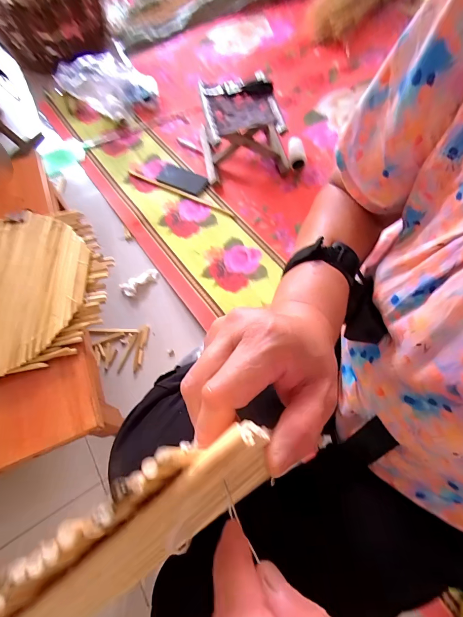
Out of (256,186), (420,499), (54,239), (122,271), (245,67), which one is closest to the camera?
(420,499)

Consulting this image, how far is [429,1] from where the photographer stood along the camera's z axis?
0.628 feet

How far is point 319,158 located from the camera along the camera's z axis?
1014 millimetres

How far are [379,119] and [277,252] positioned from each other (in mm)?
639

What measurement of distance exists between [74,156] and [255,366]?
4.115ft

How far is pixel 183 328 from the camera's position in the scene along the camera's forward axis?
31.57 inches

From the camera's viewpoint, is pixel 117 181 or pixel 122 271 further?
pixel 117 181

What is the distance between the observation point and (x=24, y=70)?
1.322 metres

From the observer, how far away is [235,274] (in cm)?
85.0

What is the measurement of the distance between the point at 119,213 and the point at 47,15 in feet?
2.696

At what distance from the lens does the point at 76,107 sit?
115.2cm

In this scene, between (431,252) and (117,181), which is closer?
(431,252)

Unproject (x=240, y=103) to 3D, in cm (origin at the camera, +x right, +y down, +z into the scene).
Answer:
(2.5, -58.8, 91.2)

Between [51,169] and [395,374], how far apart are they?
119.8 centimetres

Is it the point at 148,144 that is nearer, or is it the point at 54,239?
the point at 54,239

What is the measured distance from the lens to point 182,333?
79.6 centimetres

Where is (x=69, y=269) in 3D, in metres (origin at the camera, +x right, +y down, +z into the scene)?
(-0.312, -0.076, 0.611)

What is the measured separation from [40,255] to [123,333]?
0.271 meters

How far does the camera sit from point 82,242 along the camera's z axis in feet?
2.086

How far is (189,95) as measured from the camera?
1229mm

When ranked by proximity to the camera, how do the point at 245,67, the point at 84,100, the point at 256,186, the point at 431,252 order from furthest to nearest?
the point at 245,67, the point at 84,100, the point at 256,186, the point at 431,252

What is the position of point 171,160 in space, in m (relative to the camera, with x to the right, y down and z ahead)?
(-0.198, -0.486, 1.046)

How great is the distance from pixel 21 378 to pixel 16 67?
4.794ft
